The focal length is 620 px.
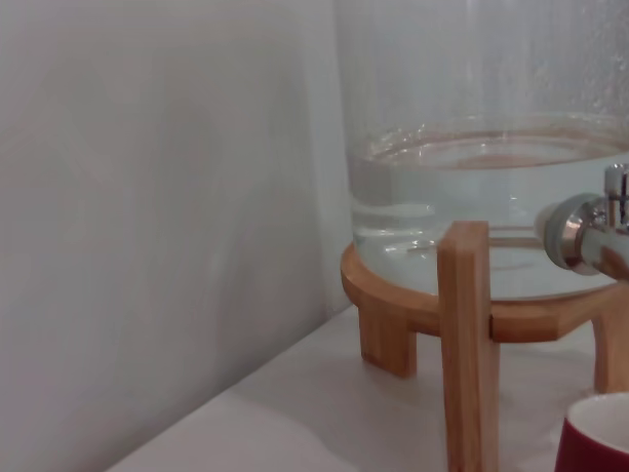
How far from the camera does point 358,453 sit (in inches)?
13.43

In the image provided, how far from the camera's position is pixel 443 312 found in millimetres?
241

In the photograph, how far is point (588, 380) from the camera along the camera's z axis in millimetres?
386

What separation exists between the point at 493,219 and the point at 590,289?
0.052m

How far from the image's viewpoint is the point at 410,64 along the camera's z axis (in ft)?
0.960

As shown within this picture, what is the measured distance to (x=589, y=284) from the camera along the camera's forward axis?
271mm

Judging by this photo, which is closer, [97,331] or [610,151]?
[610,151]

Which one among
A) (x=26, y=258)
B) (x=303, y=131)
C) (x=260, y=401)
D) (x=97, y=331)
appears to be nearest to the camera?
(x=26, y=258)

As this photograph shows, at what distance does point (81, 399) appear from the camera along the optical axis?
0.342 metres

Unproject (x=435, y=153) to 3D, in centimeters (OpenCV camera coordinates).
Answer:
(5.6, -3.8, 28.9)

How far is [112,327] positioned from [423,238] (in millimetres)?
183

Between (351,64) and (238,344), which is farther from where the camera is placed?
(238,344)

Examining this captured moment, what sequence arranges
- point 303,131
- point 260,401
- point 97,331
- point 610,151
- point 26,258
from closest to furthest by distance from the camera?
point 610,151 → point 26,258 → point 97,331 → point 260,401 → point 303,131

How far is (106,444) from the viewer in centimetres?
35.8

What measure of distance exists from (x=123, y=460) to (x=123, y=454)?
0.013 m

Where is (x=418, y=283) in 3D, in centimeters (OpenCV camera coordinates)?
(4.8, 2.2, 28.7)

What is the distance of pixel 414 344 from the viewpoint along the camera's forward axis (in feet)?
1.326

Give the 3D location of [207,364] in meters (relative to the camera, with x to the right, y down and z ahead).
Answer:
(-0.070, 0.085, 0.412)

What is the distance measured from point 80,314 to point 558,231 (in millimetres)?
241

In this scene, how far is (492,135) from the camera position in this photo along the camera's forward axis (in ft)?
0.936

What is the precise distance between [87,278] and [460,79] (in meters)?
0.215

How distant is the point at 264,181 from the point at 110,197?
0.120 meters

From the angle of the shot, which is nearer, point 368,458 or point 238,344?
point 368,458
